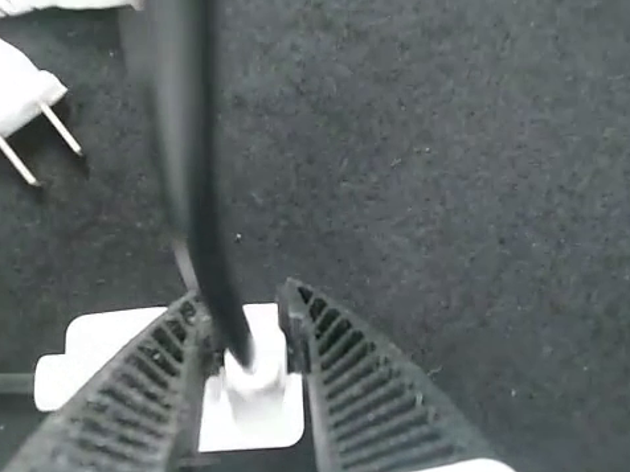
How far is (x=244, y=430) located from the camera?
12.0 cm

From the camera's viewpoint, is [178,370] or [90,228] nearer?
[178,370]

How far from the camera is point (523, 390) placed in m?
0.15

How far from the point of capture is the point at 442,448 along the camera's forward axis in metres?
0.09

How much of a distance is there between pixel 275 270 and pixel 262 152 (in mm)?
29

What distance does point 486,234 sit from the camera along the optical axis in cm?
14.9

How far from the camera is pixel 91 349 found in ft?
0.42

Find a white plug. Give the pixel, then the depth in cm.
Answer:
[261, 374], 11.6 cm

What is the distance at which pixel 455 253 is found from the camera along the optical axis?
0.486ft

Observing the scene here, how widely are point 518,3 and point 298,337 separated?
104 mm

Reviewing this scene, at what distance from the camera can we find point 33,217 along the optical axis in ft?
0.46

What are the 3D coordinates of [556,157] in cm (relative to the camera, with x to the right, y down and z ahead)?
(6.0, -2.0, 15.2)

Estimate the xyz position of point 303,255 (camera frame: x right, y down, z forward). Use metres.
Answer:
(-0.003, 0.005, 0.145)

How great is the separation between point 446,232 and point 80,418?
0.308 feet

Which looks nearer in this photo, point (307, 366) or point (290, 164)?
point (307, 366)

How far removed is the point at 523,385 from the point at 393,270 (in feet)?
0.14

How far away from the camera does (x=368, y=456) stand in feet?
0.28
